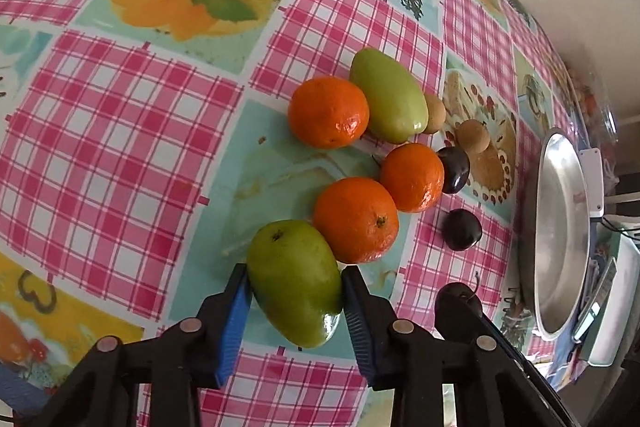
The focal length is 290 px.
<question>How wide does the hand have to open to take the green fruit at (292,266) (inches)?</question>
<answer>Maybe 1.4 in.</answer>
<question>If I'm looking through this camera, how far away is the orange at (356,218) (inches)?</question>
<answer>The orange at (356,218) sits about 4.5 in away.</answer>
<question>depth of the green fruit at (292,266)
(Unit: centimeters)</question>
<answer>I'd estimate 10.0 cm.</answer>
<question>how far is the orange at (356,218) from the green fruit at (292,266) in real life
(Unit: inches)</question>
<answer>Best guess: 1.3 in.</answer>
